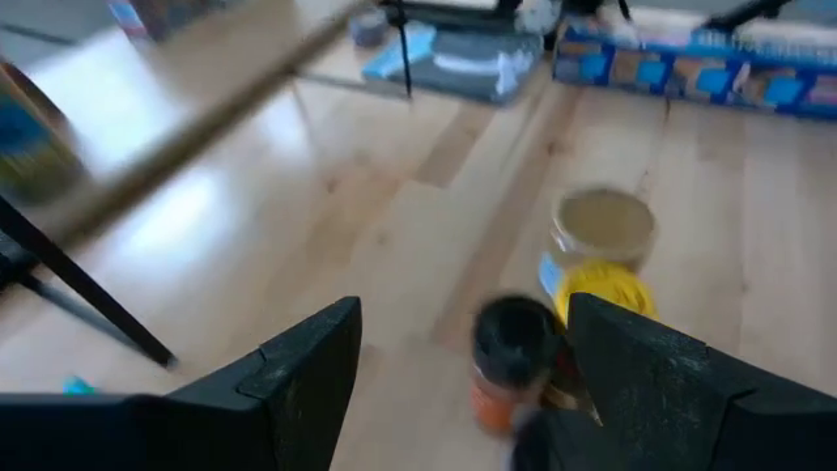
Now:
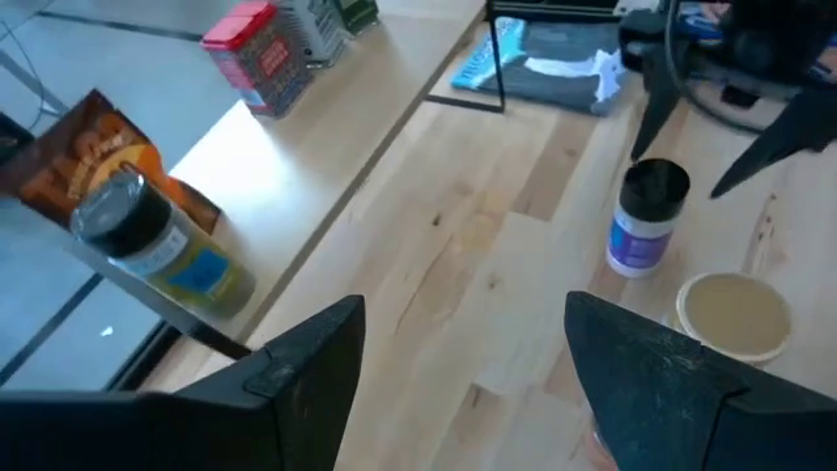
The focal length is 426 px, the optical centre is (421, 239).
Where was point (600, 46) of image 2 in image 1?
[502, 51]
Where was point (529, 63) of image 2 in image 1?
[436, 60]
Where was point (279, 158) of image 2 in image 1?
[149, 76]
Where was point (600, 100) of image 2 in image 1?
[500, 93]
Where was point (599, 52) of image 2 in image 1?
[501, 56]
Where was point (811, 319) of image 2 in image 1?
[679, 270]
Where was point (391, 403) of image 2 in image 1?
hidden
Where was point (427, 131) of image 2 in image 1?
[331, 111]
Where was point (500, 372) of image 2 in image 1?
[383, 325]
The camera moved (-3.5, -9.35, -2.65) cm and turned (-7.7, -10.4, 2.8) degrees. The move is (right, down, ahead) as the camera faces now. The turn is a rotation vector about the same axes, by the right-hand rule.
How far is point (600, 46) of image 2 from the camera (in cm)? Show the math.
Match in image 1: (502, 51)
Lens distortion: small
Without the rotation = (502, 51) rotated by (7.7, 10.4, -2.8) degrees = (583, -41)
Shift in y = -41 − 46 = -87 px
Pixels from centre = -41 − 239 = -280 px
Depth = (focal length × move down − pixels from centre × move ahead) / shift = (426 × (-9.35) − (-280) × (-2.65)) / (-87) = (-3983.1 − 742) / (-87) = -4725.1 / (-87) = 54.3 cm
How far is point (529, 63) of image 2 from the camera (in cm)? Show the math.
Match in image 1: (436, 60)
Lens distortion: small
Without the rotation = (436, 60) rotated by (7.7, 10.4, -2.8) degrees = (508, -20)
Shift in y = -20 − 63 = -83 px
Pixels from centre = -20 − 239 = -259 px
Depth = (focal length × move down − pixels from centre × move ahead) / shift = (426 × (-9.35) − (-259) × (-2.65)) / (-83) = (-3983.1 − 686.35) / (-83) = -4669.45 / (-83) = 56.3 cm
